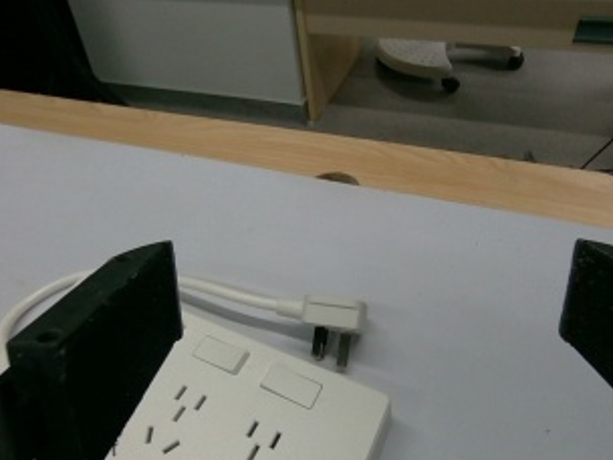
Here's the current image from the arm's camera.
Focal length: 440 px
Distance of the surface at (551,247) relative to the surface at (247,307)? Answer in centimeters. 21.4 cm
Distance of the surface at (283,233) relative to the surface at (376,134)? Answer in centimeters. 127.3 cm
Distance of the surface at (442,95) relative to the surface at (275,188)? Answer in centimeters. 149.8 cm
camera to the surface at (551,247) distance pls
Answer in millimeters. 297 mm
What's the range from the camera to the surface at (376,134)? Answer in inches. 60.4 in
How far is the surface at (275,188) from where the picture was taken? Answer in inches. 14.8 in
